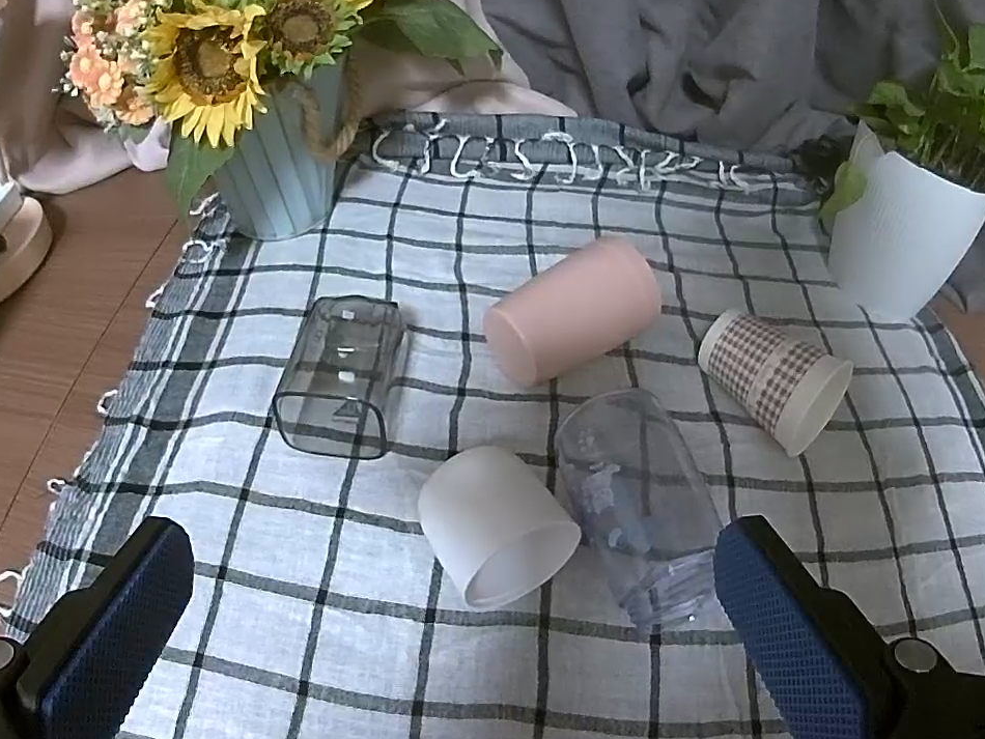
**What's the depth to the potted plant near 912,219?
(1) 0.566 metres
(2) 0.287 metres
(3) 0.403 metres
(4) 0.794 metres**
(3)

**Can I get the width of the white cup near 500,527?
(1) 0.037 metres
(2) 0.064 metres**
(2)

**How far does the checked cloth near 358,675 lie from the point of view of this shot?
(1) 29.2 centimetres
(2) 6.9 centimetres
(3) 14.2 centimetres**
(1)

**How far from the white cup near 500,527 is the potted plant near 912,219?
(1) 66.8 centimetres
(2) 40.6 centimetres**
(2)

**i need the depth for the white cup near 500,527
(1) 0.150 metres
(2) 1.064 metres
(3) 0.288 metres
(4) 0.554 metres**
(3)

